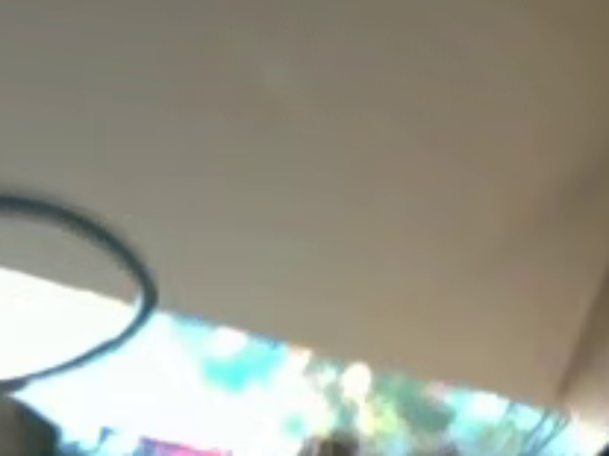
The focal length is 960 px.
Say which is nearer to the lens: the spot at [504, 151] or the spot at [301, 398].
The spot at [504, 151]

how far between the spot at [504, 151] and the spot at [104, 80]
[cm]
Around 35.8 centimetres

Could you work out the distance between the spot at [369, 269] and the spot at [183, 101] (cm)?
Around 22.6 centimetres

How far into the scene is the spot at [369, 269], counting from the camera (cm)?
Around 92.8 centimetres

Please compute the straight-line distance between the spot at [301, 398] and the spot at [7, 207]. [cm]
Around 157.3 centimetres

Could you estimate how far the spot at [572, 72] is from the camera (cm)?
Around 86.8 centimetres

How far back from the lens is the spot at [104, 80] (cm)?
Around 88.9 centimetres

